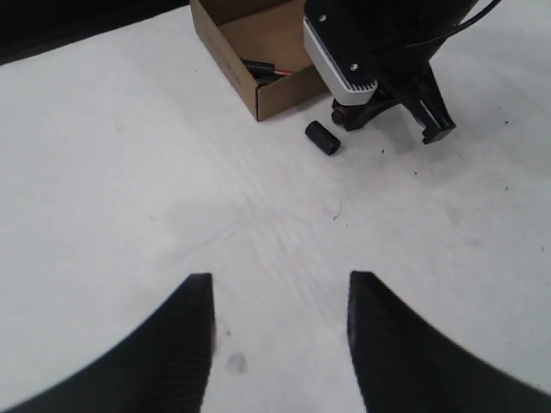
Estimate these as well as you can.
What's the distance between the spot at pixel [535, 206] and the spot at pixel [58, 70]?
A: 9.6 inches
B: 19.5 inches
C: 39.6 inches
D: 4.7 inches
B
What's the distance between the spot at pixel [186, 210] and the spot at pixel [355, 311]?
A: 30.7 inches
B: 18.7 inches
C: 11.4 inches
C
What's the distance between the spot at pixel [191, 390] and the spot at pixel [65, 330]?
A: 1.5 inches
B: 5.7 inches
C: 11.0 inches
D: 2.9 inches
C
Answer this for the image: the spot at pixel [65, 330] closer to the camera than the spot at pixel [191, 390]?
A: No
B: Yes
A
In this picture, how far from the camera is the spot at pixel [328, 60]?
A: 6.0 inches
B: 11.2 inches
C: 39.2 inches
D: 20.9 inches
B
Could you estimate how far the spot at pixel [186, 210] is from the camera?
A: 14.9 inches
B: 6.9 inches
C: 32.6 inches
A
